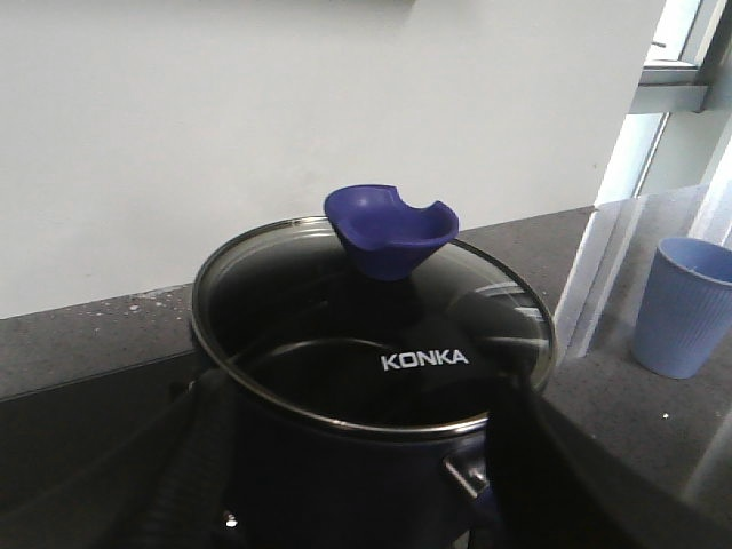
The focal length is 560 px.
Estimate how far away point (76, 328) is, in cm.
44.4
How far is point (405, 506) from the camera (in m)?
0.22
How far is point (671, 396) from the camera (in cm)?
45.9
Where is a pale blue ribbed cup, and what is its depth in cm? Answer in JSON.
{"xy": [684, 317], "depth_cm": 45.2}
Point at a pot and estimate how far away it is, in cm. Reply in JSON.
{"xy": [364, 374], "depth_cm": 21.4}
